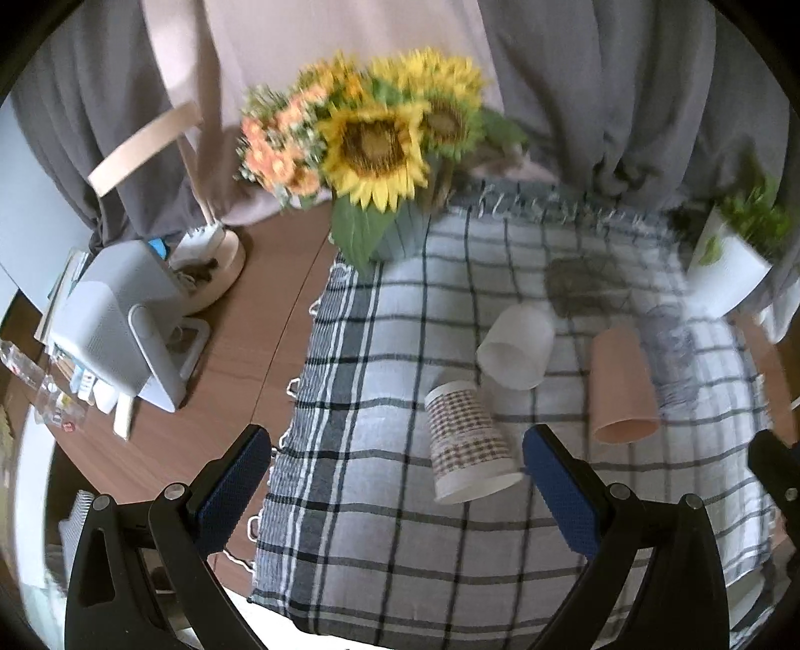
Q: Looking at this photo, what's the depth of the pink cup located at (623,388)? Reply in plain English.
A: The depth is 0.218 metres.
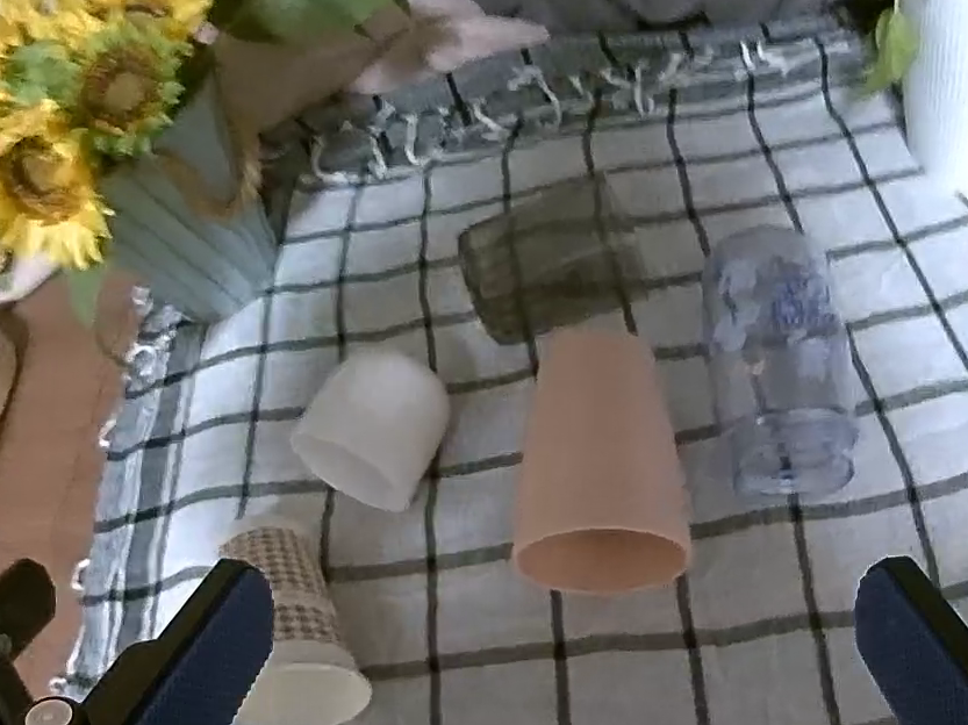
Q: Looking at this photo, what's the depth of the houndstooth paper cup located at (299,637)? Reply in plain English.
A: The depth is 0.272 metres.
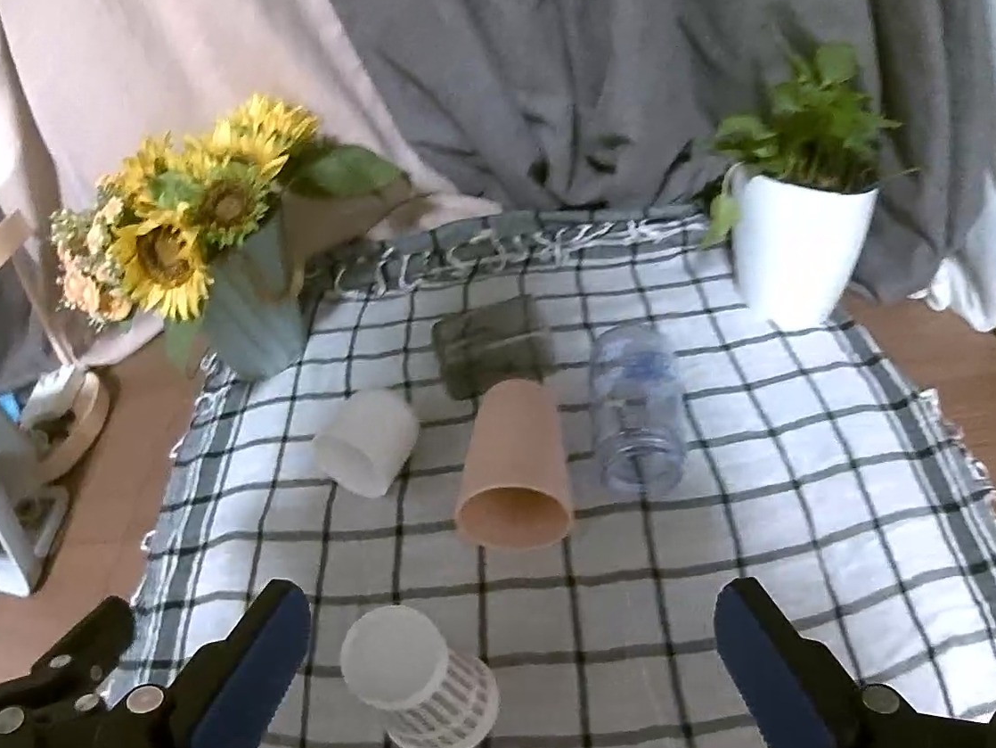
Q: Looking at this photo, what's the depth of the dark flat box? Reply in plain English.
A: The depth is 0.477 metres.
